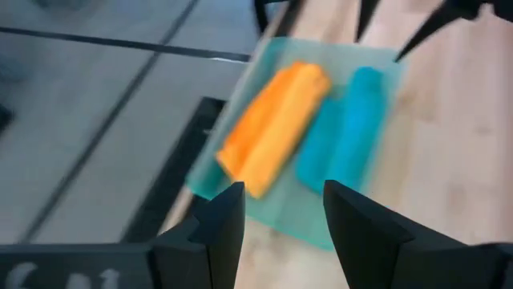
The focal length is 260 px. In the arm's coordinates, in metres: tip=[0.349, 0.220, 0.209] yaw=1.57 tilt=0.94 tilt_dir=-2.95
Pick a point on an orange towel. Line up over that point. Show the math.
Orange towel: at (272, 128)
Where the gripper would land: (318, 266)
Gap right in the image ≈ -0.035 m
Gap up in the image ≈ 0.151 m
Image right, in the arm's axes = (cos(yaw), sin(yaw)) = (cos(1.57), sin(1.57)) = (0.001, 1.000)
Image up, in the arm's axes = (-sin(yaw), cos(yaw)) = (-1.000, 0.001)
Move = gap right · image right + gap up · image up = -0.035 · (0.001, 1.000) + 0.151 · (-1.000, 0.001) = (-0.151, -0.035) m
New position = tip + move = (0.349, 0.220) + (-0.151, -0.035) = (0.198, 0.185) m
Distance to move = √((-0.151)² + (-0.035)²) = 0.155 m
Lined up to begin with (within 0.02 m)? 0.155 ≥ 0.02, so no
